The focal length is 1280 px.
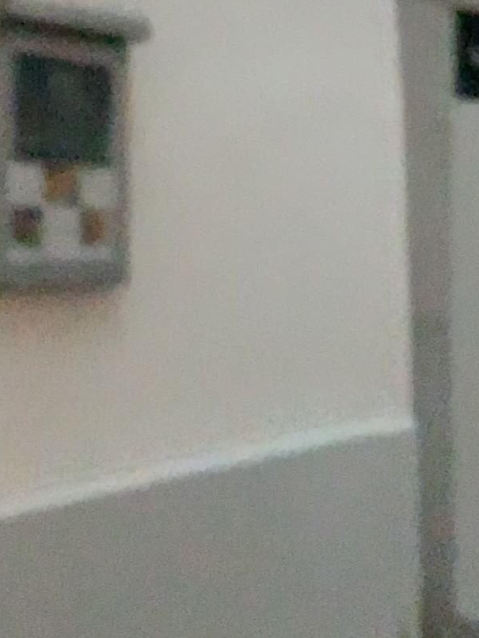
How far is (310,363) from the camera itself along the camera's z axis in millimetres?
3377

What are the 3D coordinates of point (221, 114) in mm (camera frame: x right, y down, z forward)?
(-44, -492, 3066)

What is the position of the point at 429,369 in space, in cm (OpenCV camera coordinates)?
(56, 15, 383)

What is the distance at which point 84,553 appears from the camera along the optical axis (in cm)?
269

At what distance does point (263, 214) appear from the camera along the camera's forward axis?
320 centimetres

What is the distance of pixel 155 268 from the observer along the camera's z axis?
2.87 metres

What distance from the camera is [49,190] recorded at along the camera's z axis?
254 centimetres

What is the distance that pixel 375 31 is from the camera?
3.67 m

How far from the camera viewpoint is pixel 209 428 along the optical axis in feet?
10.0

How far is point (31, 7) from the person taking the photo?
8.16 ft

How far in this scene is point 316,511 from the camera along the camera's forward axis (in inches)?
133

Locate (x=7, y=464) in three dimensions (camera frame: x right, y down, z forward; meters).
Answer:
(-0.45, 0.28, 2.58)
